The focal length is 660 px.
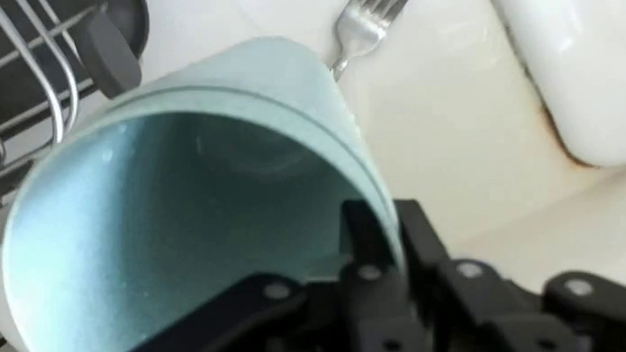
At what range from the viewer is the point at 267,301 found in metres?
0.116

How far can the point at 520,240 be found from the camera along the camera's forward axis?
43.5 centimetres

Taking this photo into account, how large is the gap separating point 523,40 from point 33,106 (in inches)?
11.39

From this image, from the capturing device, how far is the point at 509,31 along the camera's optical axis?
0.390 metres

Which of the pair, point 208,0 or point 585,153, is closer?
point 208,0

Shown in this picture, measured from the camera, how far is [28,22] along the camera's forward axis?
356mm

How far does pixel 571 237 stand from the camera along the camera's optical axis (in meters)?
0.415

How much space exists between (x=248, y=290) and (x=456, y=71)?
310mm

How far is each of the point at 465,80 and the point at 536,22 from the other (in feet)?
0.166

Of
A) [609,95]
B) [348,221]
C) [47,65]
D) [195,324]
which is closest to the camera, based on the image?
[195,324]

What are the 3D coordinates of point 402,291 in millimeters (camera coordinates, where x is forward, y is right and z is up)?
(124, 16, -21)

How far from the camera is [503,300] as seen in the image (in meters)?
0.121

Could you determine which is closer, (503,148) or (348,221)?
(348,221)

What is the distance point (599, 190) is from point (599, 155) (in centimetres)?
2.6

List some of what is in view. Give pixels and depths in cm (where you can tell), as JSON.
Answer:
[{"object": "pale blue-green cup", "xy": [186, 201]}, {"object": "fork", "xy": [366, 26], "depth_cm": 38.0}]

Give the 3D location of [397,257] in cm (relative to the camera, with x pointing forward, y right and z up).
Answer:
(14.3, 1.8, -1.7)

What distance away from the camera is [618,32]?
381mm

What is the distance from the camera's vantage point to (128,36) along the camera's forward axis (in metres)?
0.369
